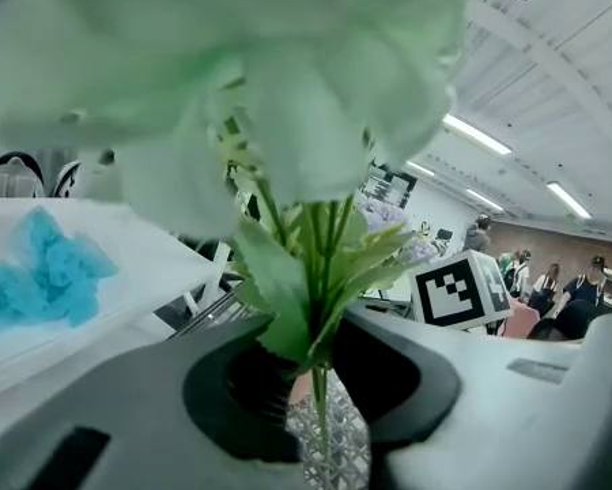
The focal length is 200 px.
The point at (333,398) sits 39.4 centimeters from the camera.
Seen from the camera, the point at (147,274) lies at a depth of 48.8 centimeters.
Looking at the point at (129,289) and the point at (410,305), the camera sits closer to the point at (410,305).
The distance from the camera to the point at (459,125) is 196.1 centimeters.
The range from the camera to the point at (442,301) is 16.0 centimeters.
The point at (420,304) sits 17.4 centimeters from the camera.
